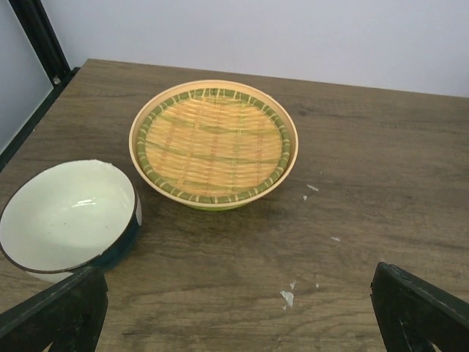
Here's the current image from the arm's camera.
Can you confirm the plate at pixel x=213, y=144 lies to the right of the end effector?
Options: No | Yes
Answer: No
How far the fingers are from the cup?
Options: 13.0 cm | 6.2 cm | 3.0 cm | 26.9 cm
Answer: 26.9 cm
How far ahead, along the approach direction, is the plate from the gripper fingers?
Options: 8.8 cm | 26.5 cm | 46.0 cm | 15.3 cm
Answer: 26.5 cm
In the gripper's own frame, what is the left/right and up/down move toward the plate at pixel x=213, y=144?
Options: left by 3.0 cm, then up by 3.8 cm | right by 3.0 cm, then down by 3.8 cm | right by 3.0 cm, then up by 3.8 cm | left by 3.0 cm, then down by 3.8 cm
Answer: left by 3.0 cm, then down by 3.8 cm
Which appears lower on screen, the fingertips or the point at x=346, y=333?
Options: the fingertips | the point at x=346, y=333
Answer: the point at x=346, y=333
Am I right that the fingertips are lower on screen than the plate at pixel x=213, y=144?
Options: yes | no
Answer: yes
